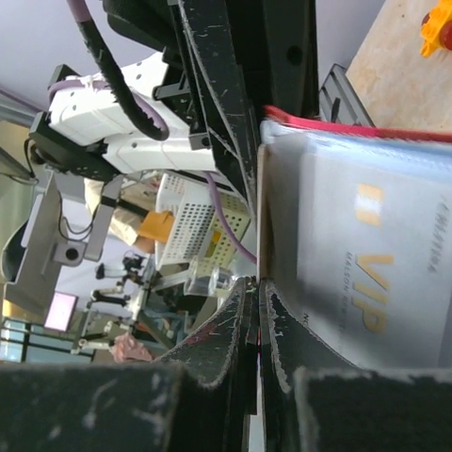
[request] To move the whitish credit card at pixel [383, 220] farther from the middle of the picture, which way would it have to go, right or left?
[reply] right
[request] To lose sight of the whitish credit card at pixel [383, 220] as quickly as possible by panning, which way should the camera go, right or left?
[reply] left
